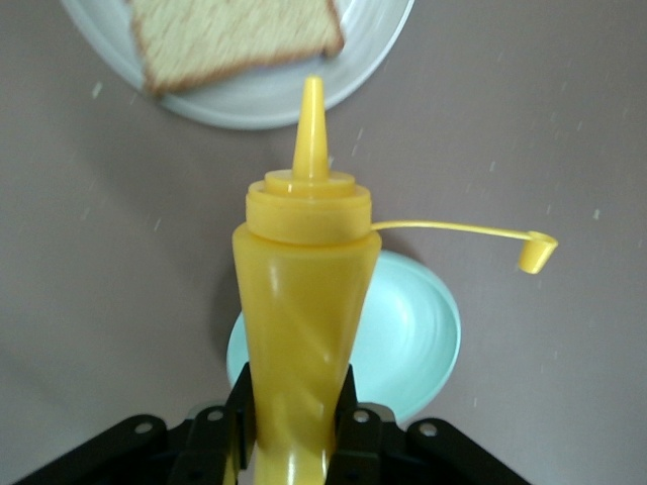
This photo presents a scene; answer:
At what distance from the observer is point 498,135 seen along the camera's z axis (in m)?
0.290

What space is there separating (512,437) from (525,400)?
56mm

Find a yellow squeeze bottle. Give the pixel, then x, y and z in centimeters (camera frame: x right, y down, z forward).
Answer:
(301, 334), at (-0.7, 2.6, 11.2)

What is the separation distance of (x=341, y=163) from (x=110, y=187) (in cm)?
16.2

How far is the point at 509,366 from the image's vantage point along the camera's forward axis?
39.6cm

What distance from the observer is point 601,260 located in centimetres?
35.3

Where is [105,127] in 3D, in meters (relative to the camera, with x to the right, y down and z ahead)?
(-0.143, -0.076, 0.252)

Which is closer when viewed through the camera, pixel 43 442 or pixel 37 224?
pixel 37 224

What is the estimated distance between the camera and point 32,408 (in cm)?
34.1

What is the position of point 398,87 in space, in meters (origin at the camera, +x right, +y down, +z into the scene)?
(0.050, -0.107, 0.266)

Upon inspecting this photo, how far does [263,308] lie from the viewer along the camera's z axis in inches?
4.41

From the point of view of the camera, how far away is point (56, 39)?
22.8 centimetres

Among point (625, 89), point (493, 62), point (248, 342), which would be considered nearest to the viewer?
point (248, 342)

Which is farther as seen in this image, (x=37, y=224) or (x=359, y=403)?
(x=37, y=224)

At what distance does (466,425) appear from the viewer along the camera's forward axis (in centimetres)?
42.6

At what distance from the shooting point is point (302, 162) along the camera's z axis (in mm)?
111

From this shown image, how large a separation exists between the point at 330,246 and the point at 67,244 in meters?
0.257

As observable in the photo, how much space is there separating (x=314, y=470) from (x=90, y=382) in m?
0.294
